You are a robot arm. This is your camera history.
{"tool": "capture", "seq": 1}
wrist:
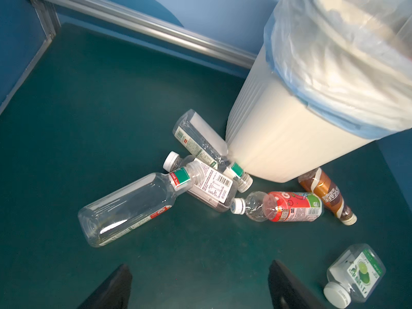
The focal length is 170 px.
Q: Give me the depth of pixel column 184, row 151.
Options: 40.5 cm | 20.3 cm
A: 40.5 cm
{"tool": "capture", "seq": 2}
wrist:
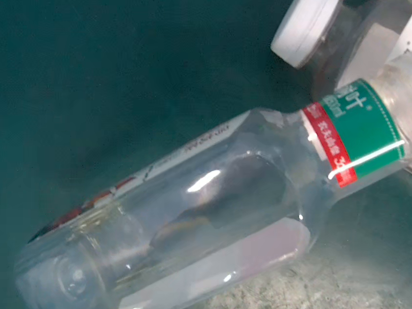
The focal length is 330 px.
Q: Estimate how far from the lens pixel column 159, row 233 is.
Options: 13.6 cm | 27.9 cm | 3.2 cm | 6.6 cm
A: 13.6 cm
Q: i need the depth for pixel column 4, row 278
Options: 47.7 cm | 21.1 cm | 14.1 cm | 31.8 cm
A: 21.1 cm
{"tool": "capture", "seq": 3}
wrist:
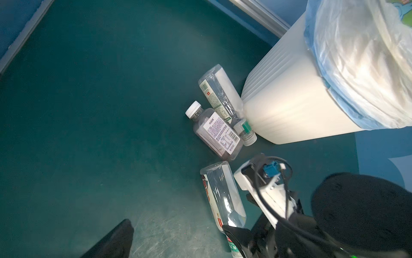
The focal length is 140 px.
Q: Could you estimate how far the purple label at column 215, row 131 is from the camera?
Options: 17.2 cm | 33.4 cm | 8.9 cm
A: 33.4 cm
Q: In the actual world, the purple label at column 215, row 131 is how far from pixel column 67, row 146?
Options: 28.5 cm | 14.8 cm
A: 28.5 cm
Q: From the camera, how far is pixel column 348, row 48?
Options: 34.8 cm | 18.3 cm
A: 18.3 cm
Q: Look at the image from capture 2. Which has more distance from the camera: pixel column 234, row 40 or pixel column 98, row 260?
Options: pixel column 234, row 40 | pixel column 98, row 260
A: pixel column 234, row 40
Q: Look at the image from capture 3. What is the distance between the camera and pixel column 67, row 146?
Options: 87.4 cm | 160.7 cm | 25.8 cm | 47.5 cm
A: 25.8 cm
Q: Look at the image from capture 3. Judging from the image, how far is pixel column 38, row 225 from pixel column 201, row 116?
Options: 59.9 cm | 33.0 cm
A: 33.0 cm
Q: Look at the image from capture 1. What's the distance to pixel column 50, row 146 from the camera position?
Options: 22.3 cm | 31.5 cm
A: 31.5 cm
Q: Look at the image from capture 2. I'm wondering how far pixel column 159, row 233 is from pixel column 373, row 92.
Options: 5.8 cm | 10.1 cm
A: 10.1 cm
